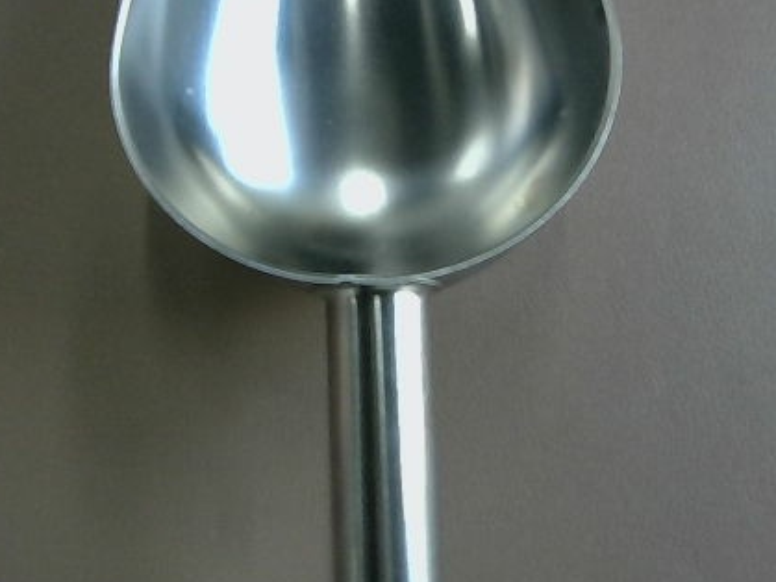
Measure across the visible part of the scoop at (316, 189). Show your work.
Actual size ≈ 7.7 cm
Edges: (149, 189), (575, 189)
Apparent size = 575 - 149 = 426 px
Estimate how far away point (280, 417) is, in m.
0.192
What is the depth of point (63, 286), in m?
0.198
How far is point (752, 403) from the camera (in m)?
0.191
